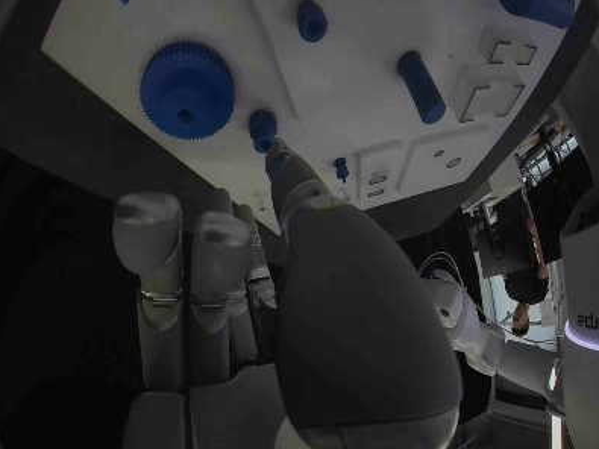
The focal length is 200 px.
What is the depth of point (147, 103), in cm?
9.7
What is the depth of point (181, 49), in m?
0.082
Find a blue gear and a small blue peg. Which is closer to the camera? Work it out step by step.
Blue gear: pixel (188, 88), depth: about 9.2 cm
Small blue peg: pixel (263, 126), depth: about 13.9 cm
Comparison: 9.2 < 13.9
Closer to the camera: blue gear
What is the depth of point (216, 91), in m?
0.106
